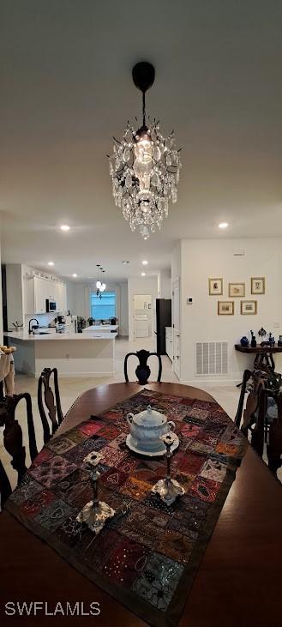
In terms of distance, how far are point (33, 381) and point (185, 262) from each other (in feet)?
11.9

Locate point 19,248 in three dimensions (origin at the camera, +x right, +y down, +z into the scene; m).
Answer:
(-2.36, -1.27, 5.24)

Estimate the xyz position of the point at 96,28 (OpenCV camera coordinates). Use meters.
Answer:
(-0.19, -1.21, 1.14)

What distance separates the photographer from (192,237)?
15.0 ft

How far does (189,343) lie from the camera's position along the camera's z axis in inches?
188

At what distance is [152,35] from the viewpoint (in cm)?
118

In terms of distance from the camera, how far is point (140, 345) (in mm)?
9391

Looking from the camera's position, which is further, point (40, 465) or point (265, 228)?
point (265, 228)

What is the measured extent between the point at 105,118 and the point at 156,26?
0.65 m

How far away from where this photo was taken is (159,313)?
716 centimetres

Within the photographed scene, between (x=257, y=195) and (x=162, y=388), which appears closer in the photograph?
(x=162, y=388)

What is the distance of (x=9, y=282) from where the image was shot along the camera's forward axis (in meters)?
6.63

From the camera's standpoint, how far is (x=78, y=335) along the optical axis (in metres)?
5.62

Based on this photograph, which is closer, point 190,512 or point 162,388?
point 190,512

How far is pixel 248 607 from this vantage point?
24.7 inches

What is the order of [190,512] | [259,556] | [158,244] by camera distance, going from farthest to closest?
1. [158,244]
2. [190,512]
3. [259,556]

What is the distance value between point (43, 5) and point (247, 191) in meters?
2.31

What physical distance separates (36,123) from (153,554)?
2.27 m

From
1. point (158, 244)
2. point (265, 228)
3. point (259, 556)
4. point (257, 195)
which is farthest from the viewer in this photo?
point (158, 244)

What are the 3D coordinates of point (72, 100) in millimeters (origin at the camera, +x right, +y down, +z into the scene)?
(-397, -1232, 1562)

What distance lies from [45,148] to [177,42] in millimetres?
1193

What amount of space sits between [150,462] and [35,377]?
4789mm

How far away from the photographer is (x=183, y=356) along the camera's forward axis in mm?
4781
